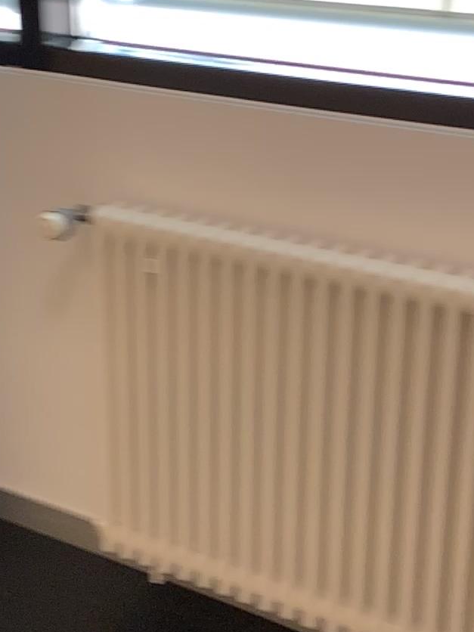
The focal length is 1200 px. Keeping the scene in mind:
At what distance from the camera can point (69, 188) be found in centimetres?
229

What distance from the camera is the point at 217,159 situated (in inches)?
83.7

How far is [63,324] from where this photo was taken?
2.32 meters

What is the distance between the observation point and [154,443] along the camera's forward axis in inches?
90.3

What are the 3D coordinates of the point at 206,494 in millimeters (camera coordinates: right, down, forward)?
(-59, 335, 2280)

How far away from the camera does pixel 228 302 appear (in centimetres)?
211

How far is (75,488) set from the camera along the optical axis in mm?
2446

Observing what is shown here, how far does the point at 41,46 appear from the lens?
2279 mm

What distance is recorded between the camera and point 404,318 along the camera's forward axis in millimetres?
1965

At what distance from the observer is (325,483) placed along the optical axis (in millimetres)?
2145
